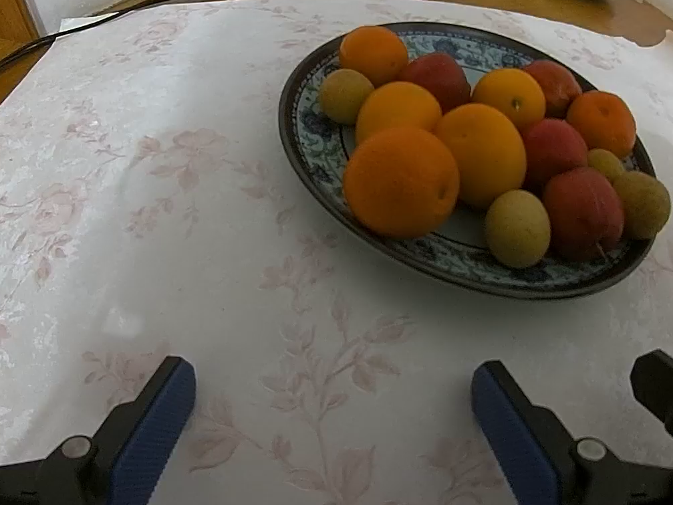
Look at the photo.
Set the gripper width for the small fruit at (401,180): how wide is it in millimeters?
About 35 millimetres
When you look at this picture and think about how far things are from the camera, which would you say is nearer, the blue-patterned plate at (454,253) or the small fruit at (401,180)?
The small fruit
